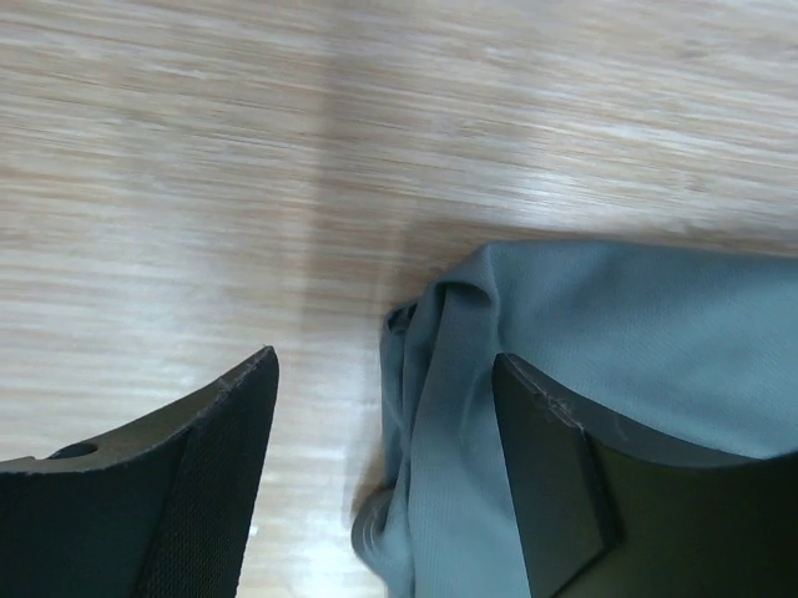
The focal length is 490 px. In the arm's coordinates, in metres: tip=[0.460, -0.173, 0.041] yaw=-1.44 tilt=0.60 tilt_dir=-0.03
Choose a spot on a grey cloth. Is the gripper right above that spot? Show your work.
Grey cloth: at (675, 336)
Going straight down, the gripper lands at: (383, 340)
Gap right in the picture ≈ 0.092 m
Gap up in the picture ≈ 0.005 m
Picture right, in the arm's axes = (cos(yaw), sin(yaw)) = (cos(-1.44), sin(-1.44)) = (0.130, -0.991)
Picture up, in the arm's axes = (-sin(yaw), cos(yaw)) = (0.991, 0.130)
Move = gap right · picture right + gap up · picture up = 0.092 · (0.130, -0.991) + 0.005 · (0.991, 0.130) = (0.017, -0.091) m
Goal = tip + move = (0.460, -0.173) + (0.017, -0.091) = (0.477, -0.264) m
Distance to move = √(0.017² + (-0.091)²) = 0.093 m
Lined up (within 0.02 m)? 0.093 ≥ 0.02, so no
